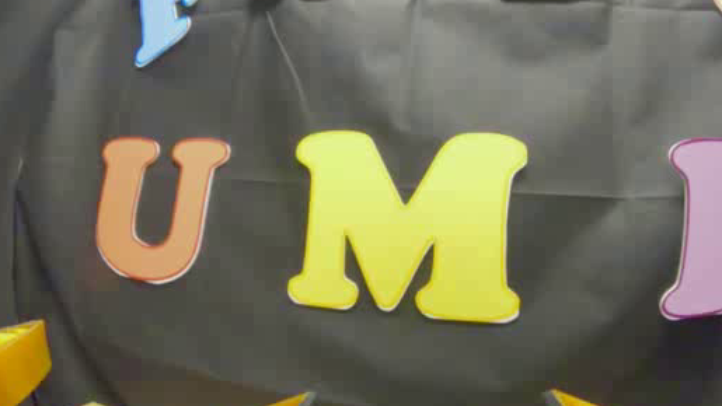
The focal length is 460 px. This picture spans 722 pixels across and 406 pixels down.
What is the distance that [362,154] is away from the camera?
2.260ft

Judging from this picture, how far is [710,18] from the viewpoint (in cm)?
55.6

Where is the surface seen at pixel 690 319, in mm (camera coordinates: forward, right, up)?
(508, 479, -202)

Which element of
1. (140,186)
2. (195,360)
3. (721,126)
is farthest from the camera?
(140,186)

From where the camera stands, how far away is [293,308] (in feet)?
2.184

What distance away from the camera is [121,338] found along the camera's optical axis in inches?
28.58

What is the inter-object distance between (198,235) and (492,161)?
49.7 centimetres

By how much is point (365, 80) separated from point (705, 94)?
0.578m

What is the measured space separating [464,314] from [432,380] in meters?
0.123

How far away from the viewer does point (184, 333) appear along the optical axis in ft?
2.280

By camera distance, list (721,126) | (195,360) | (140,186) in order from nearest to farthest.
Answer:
1. (721,126)
2. (195,360)
3. (140,186)

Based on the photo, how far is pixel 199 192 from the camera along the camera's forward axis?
743 mm

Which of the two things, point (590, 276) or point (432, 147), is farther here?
point (432, 147)

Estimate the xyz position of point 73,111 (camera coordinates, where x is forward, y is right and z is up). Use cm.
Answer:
(85.6, -67.5, 23.3)

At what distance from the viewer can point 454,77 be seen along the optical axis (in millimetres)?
686

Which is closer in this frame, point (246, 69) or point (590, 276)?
point (590, 276)

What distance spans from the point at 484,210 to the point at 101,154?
769 millimetres

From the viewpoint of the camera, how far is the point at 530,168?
0.617 m

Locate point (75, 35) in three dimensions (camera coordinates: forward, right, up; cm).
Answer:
(91.4, -77.3, 48.2)

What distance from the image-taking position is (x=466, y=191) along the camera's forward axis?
0.632 meters

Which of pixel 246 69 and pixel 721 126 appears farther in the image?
pixel 246 69

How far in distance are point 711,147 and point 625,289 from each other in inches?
11.33

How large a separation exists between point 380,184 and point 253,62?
0.370 meters
